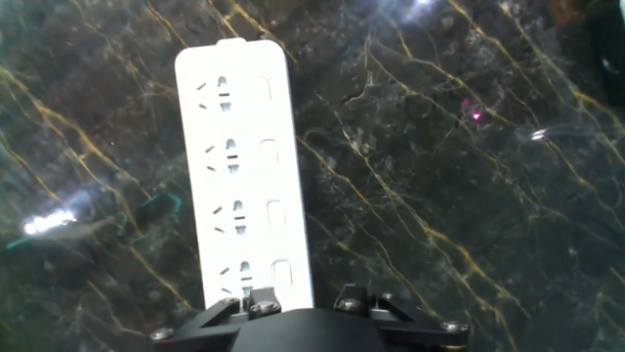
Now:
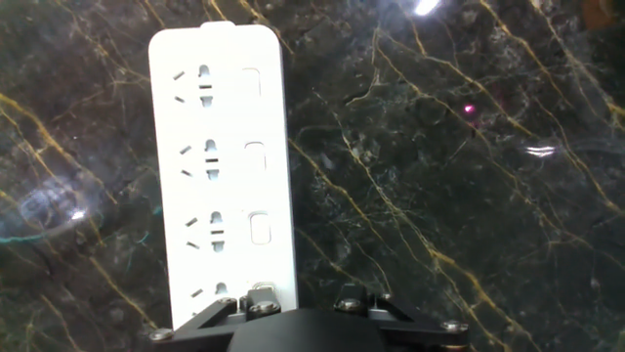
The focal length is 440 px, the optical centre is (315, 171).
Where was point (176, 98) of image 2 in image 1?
[199, 105]
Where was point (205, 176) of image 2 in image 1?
[227, 170]
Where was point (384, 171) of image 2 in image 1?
[381, 160]
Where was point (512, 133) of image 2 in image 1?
[490, 122]
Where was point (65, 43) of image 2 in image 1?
[101, 63]
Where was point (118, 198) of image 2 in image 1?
[152, 194]
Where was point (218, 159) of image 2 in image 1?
[237, 156]
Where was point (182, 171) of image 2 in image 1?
[207, 167]
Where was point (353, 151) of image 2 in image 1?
[352, 144]
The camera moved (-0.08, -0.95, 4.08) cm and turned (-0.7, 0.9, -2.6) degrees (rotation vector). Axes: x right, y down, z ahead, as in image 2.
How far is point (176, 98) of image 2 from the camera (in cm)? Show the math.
In image 1: (199, 105)
Lens distortion: small
Without the rotation = (199, 105) rotated by (0.7, -0.9, 2.6) degrees = (195, 94)
Shift in x = 195 - 176 = 19 px
Pixels from centre = 195 - 315 = -120 px
Depth = (focal length * move right - pixels from centre * move ahead) / shift = (440 * (-0.08) - (-120) * 4.08) / 19 = (-35.2 - (-489.6)) / 19 = 454.4 / 19 = 23.9 cm
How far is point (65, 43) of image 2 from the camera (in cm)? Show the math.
In image 1: (101, 63)
Lens distortion: small
Without the rotation = (101, 63) rotated by (0.7, -0.9, 2.6) degrees = (97, 47)
Shift in x = 97 - 65 = 32 px
Pixels from centre = 97 - 315 = -218 px
Depth = (focal length * move right - pixels from centre * move ahead) / shift = (440 * (-0.08) - (-218) * 4.08) / 32 = (-35.2 - (-889.44)) / 32 = 854.24 / 32 = 26.7 cm
